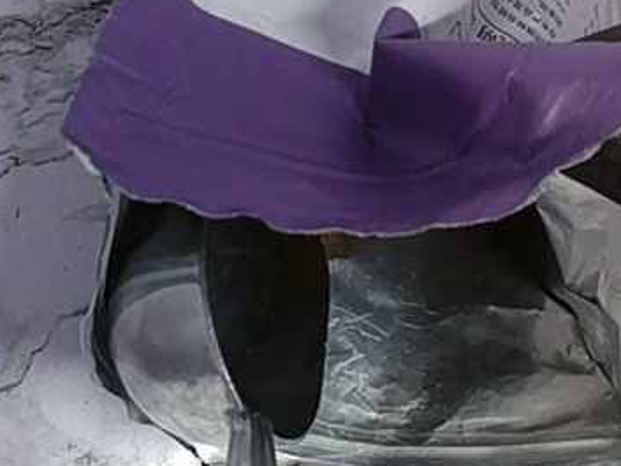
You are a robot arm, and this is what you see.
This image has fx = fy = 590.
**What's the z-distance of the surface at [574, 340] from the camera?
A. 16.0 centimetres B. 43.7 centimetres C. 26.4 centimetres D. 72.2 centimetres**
A. 16.0 centimetres

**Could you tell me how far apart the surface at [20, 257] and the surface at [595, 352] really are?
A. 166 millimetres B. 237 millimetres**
A. 166 millimetres

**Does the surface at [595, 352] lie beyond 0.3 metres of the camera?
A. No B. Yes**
A. No

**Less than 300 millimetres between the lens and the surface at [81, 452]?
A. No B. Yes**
B. Yes

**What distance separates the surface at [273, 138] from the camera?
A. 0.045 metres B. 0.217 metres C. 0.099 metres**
C. 0.099 metres

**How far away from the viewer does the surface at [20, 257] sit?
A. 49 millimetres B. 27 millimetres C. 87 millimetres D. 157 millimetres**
D. 157 millimetres

